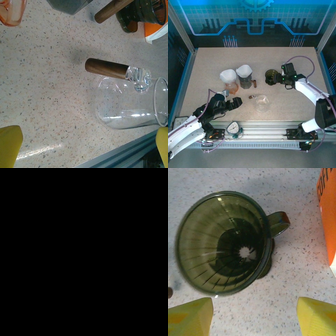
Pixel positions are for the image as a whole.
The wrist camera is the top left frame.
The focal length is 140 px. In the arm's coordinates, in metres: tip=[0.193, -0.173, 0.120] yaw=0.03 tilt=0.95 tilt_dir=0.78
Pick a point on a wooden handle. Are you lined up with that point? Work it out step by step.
Wooden handle: pixel (105, 68)
Spot straight below the gripper: (26, 117)
Error right in the image ≈ 0.081 m
Error up in the image ≈ 0.066 m
Image right, in the arm's axes = (cos(yaw), sin(yaw)) = (cos(0.03), sin(0.03)) = (1.000, 0.030)
Image up, in the arm's axes = (-sin(yaw), cos(yaw)) = (-0.030, 1.000)
Move = error right × image right + error up × image up = 0.081 × (1.000, 0.030) + 0.066 × (-0.030, 1.000) = (0.079, 0.068) m
Goal = tip + move = (0.193, -0.173) + (0.079, 0.068) = (0.272, -0.105) m
Distance to move = √(0.079² + 0.068²) = 0.104 m
Lined up (within 0.02 m)? 0.104 ≥ 0.02, so no
